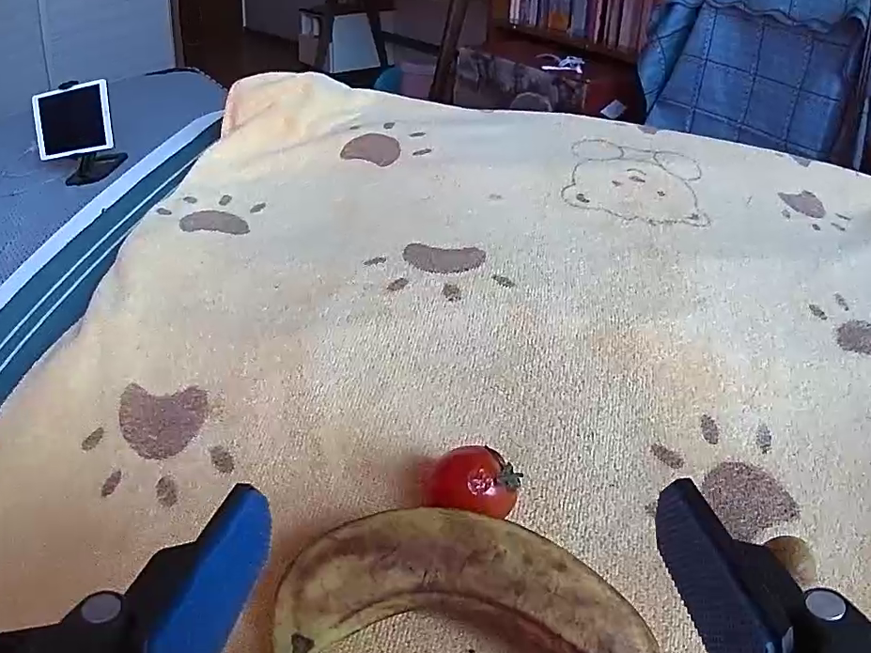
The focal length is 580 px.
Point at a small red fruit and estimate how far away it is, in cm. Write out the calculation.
Position in the image: (470, 477)
Edge pixels: (431, 471), (518, 486)
Span in pixels = √((518 − 431)² + (486 − 471)²) = 88 px
Real span ≈ 2.8 cm
Depth = focal length × real span ÷ span in pixels = 580 × 2.8 ÷ 88 = 18.5 cm
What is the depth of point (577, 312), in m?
0.265
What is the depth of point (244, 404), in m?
0.221
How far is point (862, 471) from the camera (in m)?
0.207
